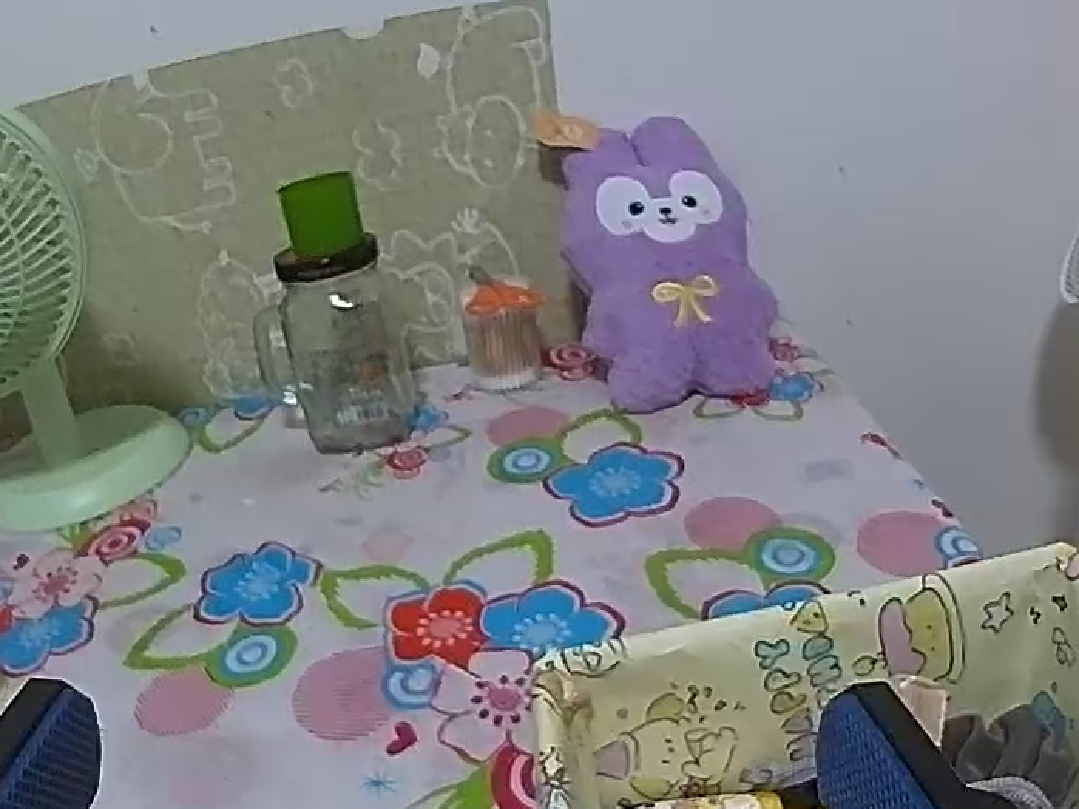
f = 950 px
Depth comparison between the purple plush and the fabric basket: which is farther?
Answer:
purple plush
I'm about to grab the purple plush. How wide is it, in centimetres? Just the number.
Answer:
12.1
